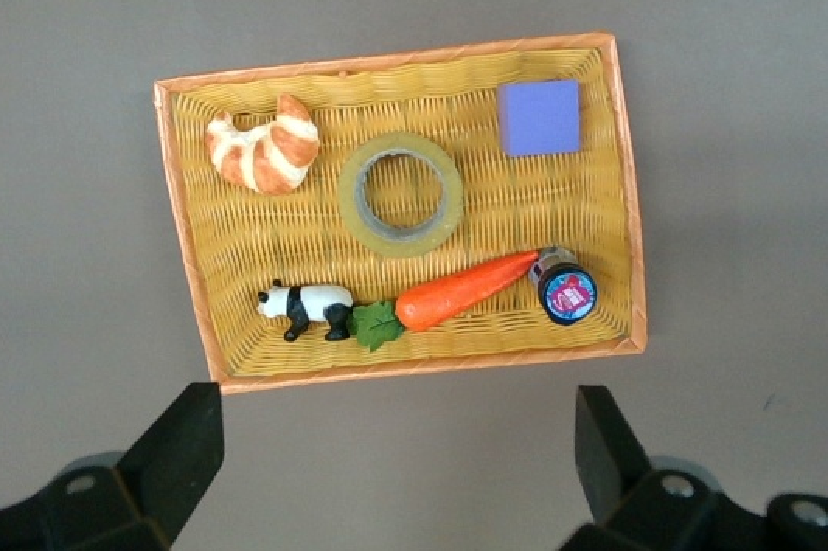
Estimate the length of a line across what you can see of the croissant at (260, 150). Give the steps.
True size ~ 9.5 cm
Opposite edges: (215, 165), (317, 133)
Size in pixels = sqrt((317 - 215)**2 + (165 - 133)**2) = 107 px
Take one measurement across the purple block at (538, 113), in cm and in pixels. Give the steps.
True size ~ 6.1 cm
Opposite edges: (537, 82), (541, 155)
Size in pixels = sqrt((541 - 537)**2 + (155 - 82)**2) = 73 px
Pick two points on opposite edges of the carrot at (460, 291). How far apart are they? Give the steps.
True size ~ 13.4 cm
Opposite edges: (398, 316), (532, 263)
Size in pixels = sqrt((532 - 398)**2 + (316 - 263)**2) = 144 px
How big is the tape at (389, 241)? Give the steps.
True size ~ 10.9 cm
Opposite edges: (337, 195), (462, 195)
Size in pixels = 462 - 337 = 125 px
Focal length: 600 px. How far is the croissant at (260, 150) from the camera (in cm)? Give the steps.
Distance from the camera = focal length * true size / size in pixels = 600 * 9.5 / 107 = 53.3 cm
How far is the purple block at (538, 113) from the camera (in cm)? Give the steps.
Distance from the camera = focal length * true size / size in pixels = 600 * 6.1 / 73 = 50.1 cm
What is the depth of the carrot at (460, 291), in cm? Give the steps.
Distance from the camera = focal length * true size / size in pixels = 600 * 13.4 / 144 = 55.8 cm
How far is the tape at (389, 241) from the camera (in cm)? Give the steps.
Distance from the camera = focal length * true size / size in pixels = 600 * 10.9 / 125 = 52.3 cm
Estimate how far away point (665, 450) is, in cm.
61.4
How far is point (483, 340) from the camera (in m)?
0.559
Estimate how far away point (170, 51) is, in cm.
56.4
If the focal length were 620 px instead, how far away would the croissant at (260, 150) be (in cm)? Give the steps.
Distance from the camera = focal length * true size / size in pixels = 620 * 9.5 / 107 = 55.0 cm
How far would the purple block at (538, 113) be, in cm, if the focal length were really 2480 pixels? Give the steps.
Distance from the camera = focal length * true size / size in pixels = 2480 * 6.1 / 73 = 207.2 cm
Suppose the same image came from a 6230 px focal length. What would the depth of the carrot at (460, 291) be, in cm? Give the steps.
Distance from the camera = focal length * true size / size in pixels = 6230 * 13.4 / 144 = 579.7 cm
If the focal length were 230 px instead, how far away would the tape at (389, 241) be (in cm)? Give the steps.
Distance from the camera = focal length * true size / size in pixels = 230 * 10.9 / 125 = 20.1 cm
